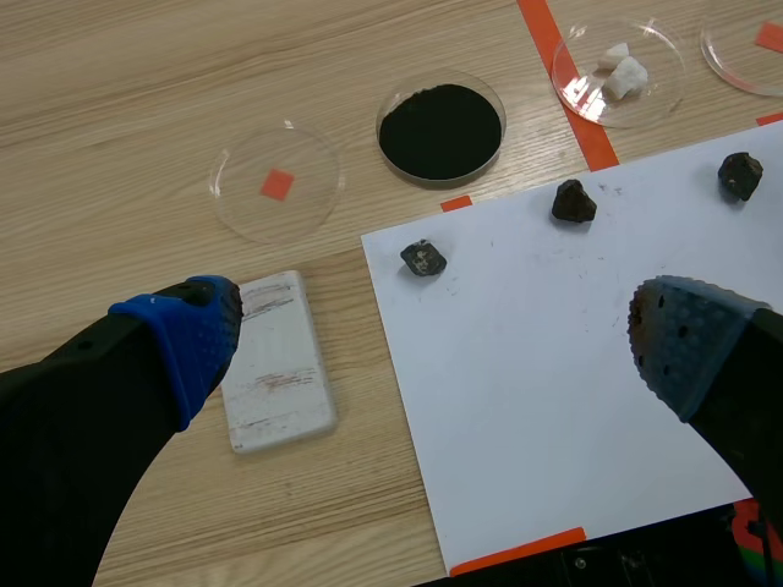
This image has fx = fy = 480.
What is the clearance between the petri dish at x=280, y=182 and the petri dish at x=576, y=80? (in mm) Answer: about 160 millimetres
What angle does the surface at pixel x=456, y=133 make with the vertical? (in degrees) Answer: about 88°
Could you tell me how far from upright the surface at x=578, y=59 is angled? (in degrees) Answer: about 90°
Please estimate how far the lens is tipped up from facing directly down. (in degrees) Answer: about 18°
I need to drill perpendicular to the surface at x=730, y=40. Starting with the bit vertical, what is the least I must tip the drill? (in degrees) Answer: about 0°
